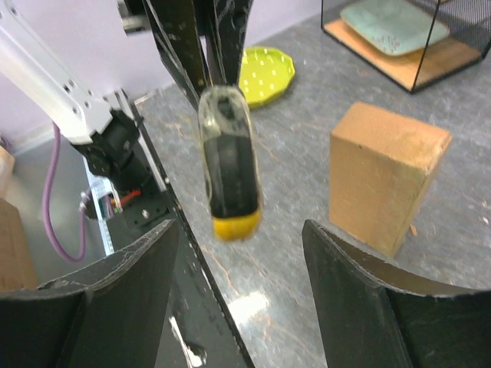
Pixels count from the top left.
[INFO] the box located at column 387, row 153 width: 9.7cm.
[INFO] dist the box located at column 387, row 153 to the green plate located at column 266, row 69: 45.5cm.
[INFO] far object the box located at column 387, row 153 vs the green plate located at column 266, row 69: The green plate.
